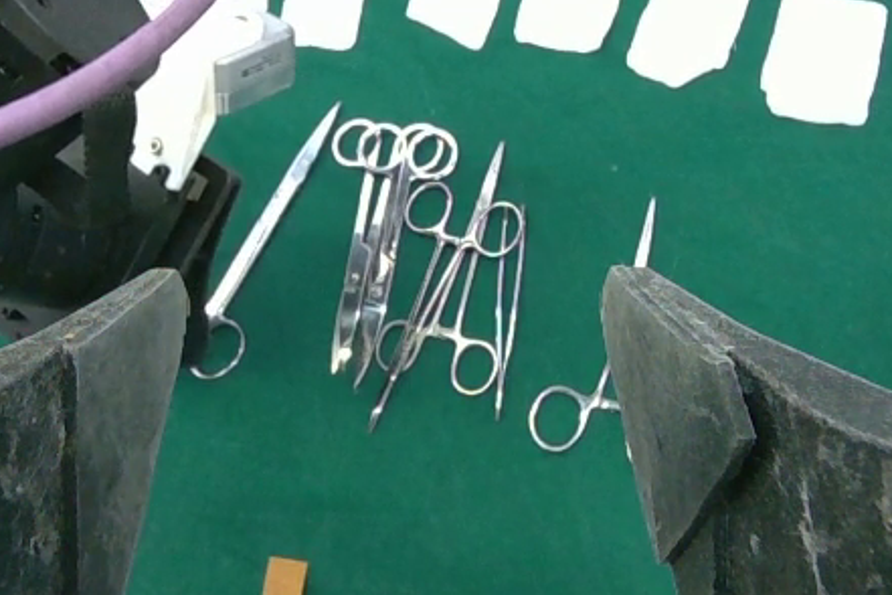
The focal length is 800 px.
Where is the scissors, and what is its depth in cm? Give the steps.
Location: (589, 403)
Opposite edges: (530, 432), (604, 395)
Size in pixels = √((604 - 530)² + (432 - 395)²) = 83 px
True size ≈ 3.7 cm
Depth = focal length × true size / size in pixels = 800 × 3.7 / 83 = 35.7 cm
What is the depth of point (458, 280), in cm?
38.6
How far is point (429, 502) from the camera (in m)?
0.349
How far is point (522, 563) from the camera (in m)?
0.331
